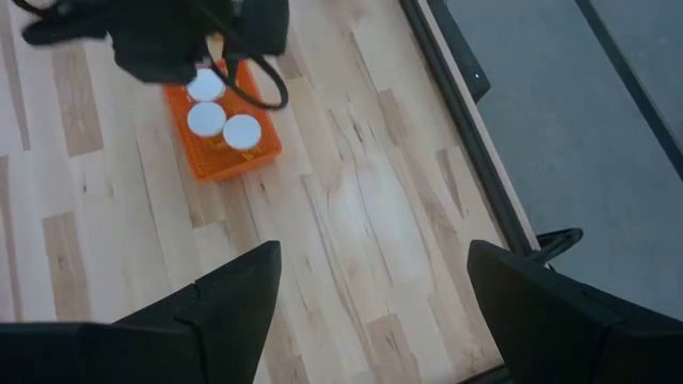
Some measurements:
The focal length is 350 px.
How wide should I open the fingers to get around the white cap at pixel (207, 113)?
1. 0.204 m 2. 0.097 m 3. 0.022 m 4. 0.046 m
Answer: 4
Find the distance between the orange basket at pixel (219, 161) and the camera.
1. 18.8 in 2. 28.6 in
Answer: 1
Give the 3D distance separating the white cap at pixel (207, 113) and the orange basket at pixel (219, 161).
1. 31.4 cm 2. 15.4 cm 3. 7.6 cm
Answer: 3
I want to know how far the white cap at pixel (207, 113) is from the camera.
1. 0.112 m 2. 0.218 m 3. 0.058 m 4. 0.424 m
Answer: 4
